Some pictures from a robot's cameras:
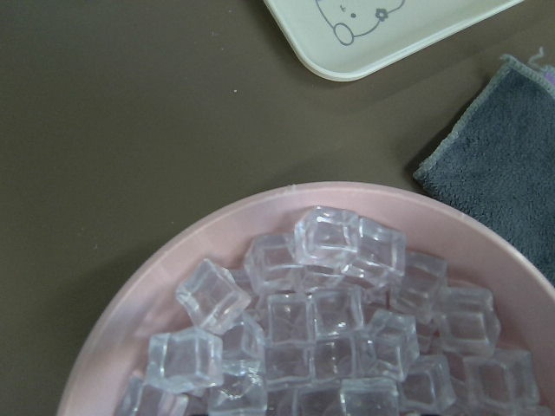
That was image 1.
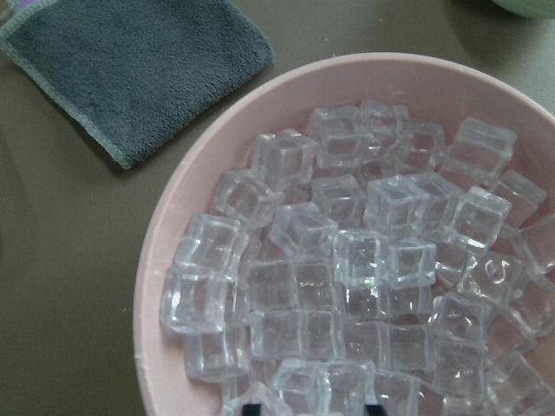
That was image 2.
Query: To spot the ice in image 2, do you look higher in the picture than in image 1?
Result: yes
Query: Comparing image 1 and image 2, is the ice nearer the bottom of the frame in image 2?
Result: no
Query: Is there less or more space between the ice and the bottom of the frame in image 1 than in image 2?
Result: less
